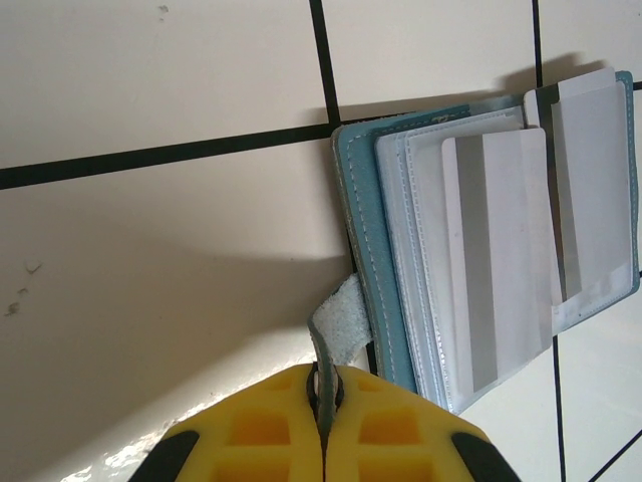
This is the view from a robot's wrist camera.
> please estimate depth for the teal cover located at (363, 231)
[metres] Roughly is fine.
0.11 m
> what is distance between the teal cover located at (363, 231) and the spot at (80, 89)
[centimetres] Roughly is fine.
8 cm
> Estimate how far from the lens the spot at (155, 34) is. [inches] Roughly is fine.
4 in
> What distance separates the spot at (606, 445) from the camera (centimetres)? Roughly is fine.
22 cm
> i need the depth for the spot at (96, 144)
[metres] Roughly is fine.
0.09 m
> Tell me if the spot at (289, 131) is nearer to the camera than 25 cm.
yes
